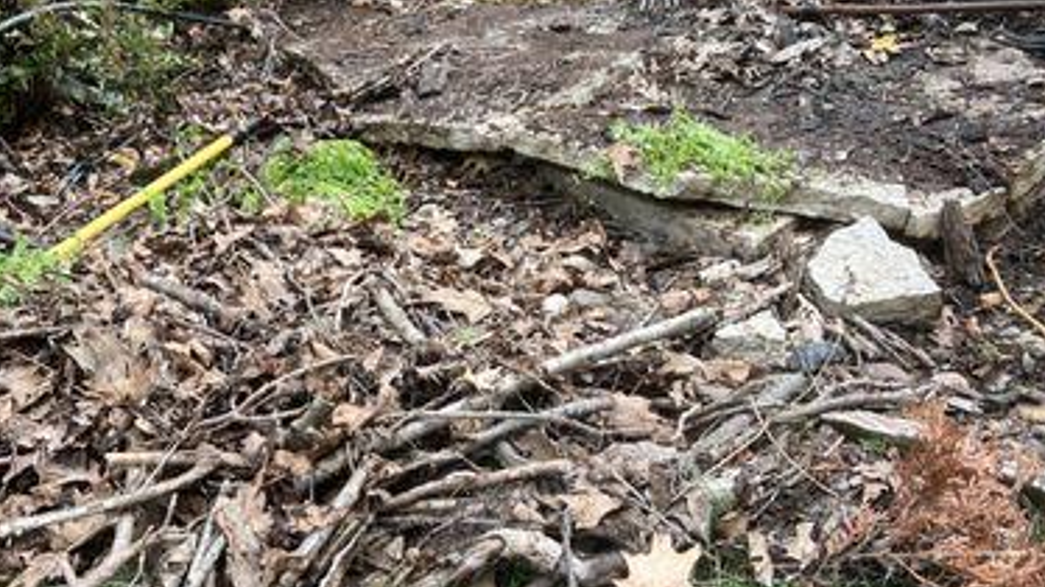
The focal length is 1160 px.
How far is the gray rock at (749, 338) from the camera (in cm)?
289.5
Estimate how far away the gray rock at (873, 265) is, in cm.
302.3
